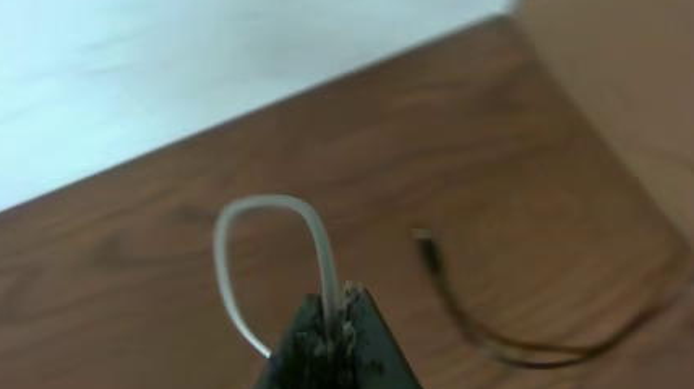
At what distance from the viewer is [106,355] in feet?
1.399

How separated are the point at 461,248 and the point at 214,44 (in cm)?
26.9

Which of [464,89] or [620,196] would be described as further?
[464,89]

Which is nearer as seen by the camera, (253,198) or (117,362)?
(117,362)

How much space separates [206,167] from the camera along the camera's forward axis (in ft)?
1.613

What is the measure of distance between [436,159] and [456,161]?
18 millimetres

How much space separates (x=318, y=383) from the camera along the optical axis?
2.65 inches

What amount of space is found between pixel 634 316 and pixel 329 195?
27.1 cm

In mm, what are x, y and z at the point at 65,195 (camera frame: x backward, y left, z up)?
(-477, 262, -1)

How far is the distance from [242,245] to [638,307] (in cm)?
33.4

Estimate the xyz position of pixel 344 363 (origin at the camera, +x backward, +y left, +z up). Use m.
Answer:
(-0.072, 0.000, -0.023)

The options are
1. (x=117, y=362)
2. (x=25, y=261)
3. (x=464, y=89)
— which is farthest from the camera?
(x=464, y=89)

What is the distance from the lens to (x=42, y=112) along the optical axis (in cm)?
38.3

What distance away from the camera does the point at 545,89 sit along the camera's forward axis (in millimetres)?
531

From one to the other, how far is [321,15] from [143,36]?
151 mm

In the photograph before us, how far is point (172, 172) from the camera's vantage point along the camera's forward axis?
1.603 ft

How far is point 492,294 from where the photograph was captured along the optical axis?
45.1 cm

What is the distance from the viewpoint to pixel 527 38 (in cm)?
55.2

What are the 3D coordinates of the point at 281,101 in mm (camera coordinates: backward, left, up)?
(-520, 66, 94)

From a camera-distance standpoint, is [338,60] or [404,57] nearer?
[338,60]

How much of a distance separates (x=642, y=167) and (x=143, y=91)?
44.1cm

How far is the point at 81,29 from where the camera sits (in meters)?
0.338

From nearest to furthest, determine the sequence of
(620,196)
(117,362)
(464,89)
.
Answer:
(117,362)
(620,196)
(464,89)
